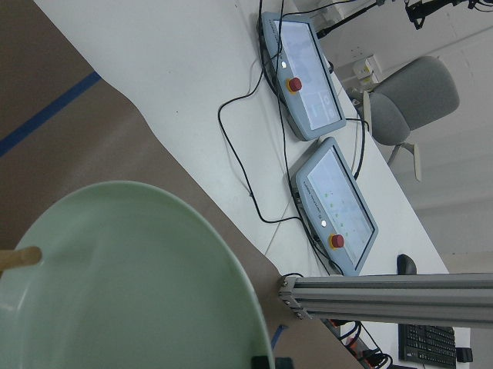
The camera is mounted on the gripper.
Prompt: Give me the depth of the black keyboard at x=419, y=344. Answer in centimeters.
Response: 105.2 cm

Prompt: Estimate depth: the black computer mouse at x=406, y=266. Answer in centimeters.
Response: 106.8 cm

